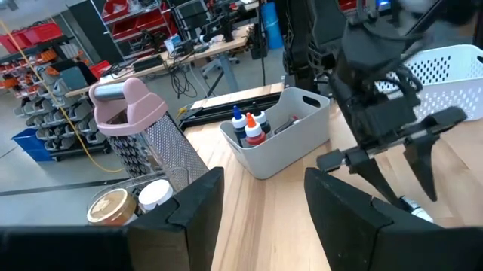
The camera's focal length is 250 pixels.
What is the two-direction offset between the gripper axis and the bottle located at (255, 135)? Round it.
The gripper should go 0.01 m to the right and 0.08 m down.
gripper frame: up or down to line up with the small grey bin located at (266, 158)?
Move the gripper down.
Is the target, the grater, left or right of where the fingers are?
Left, I think.
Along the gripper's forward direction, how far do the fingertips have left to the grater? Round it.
About 0.25 m, forward only.
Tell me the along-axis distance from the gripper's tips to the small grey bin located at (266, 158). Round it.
I'd say 0.28 m.
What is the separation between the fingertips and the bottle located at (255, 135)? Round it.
0.30 m in a straight line.
